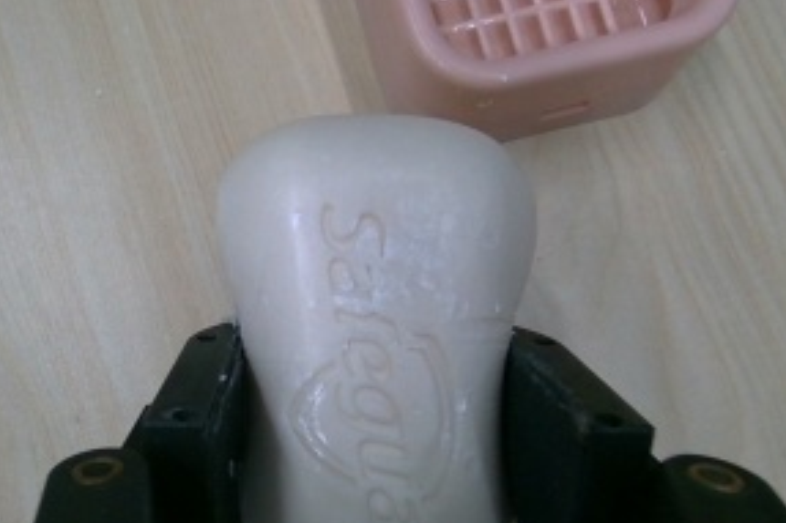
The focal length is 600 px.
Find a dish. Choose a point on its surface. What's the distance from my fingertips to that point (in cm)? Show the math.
Where the fingertips would meet: pixel (355, 357), depth ≈ 11.2 cm
Dish: pixel (535, 56), depth ≈ 14.3 cm
Ahead = object depth − fingertip depth = 14.3 − 11.2 = 3.1 cm
Right of the fingertips ≈ 4.6 cm
Down from the fingertips ≈ -7.1 cm
Total distance = √(ahead² + right² + down²) = √(3.1² + 4.6² + (-7.1)²) = 9.0 cm
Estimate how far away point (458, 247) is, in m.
0.07
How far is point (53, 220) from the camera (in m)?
0.17
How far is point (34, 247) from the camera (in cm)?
16.9
